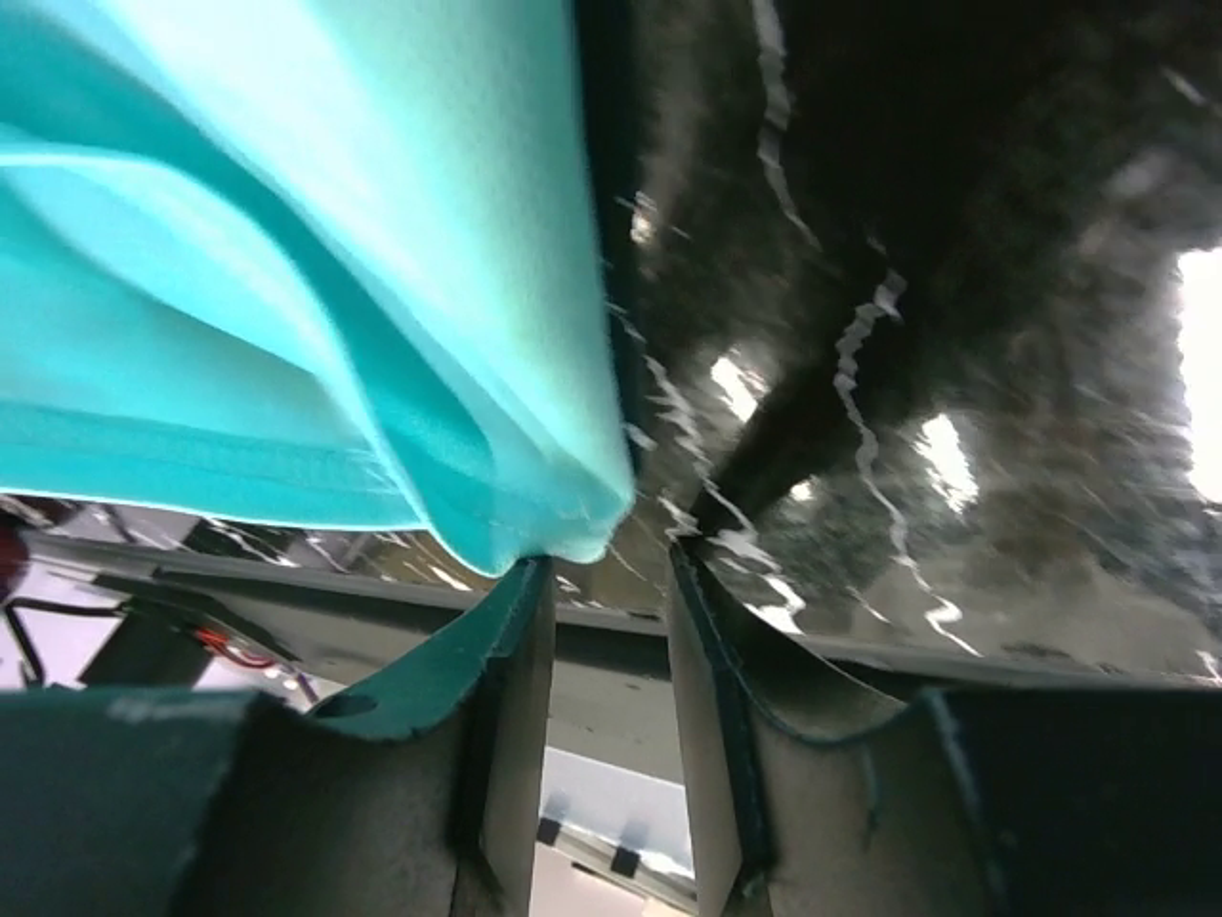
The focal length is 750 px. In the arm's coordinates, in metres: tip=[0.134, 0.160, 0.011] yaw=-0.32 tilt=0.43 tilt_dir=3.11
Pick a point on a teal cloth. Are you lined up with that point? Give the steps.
Teal cloth: pixel (302, 272)
Going straight down, the gripper lands at: (623, 535)
Error right in the picture ≈ -0.044 m
Error up in the picture ≈ 0.065 m
Picture right, in the arm's axes = (cos(yaw), sin(yaw)) = (cos(-0.32), sin(-0.32)) = (0.949, -0.315)
Picture up, in the arm's axes = (-sin(yaw), cos(yaw)) = (0.315, 0.949)
Move = error right · picture right + error up · picture up = -0.044 · (0.949, -0.315) + 0.065 · (0.315, 0.949) = (-0.021, 0.076) m
New position = tip + move = (0.134, 0.160) + (-0.021, 0.076) = (0.113, 0.236) m
Length of the move = √((-0.021)² + 0.076²) = 0.079 m
Lined up (within 0.02 m)? 0.079 ≥ 0.02, so no
